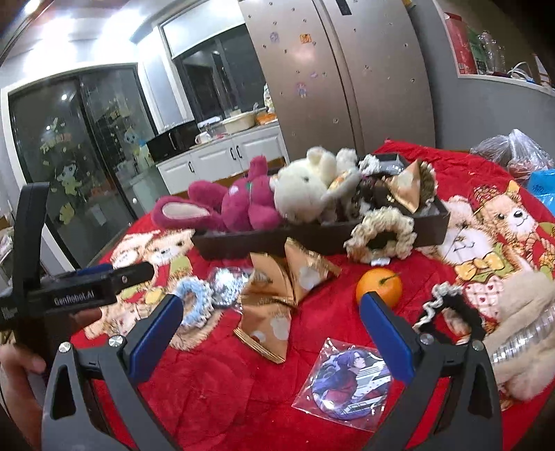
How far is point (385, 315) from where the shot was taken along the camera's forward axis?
0.081 metres

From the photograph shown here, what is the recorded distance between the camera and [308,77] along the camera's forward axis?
0.875 metres

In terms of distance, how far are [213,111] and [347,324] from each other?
2.296m

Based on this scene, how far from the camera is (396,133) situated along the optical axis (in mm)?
928

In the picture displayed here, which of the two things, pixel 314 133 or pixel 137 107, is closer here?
pixel 314 133

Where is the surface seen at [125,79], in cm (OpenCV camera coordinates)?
(-156.4, -161.5, 141.7)

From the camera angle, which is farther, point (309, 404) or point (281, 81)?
point (281, 81)

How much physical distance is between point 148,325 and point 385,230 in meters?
0.199

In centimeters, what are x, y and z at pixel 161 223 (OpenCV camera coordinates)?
(-15.1, -1.1, 26.3)

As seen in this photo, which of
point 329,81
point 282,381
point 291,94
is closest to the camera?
point 282,381

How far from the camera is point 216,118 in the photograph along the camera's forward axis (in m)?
1.816

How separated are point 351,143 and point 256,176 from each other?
964 mm

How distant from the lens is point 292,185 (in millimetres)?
198

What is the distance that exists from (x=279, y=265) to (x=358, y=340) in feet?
0.336

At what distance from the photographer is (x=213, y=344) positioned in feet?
0.572

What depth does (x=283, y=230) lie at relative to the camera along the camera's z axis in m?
0.223

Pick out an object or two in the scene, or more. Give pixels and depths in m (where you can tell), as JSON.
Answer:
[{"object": "dark brown tray", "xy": [312, 235], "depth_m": 0.217}, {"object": "cream plush toy", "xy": [308, 189], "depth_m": 0.195}, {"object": "small orange", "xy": [379, 287]}]

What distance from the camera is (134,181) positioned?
1.778 metres
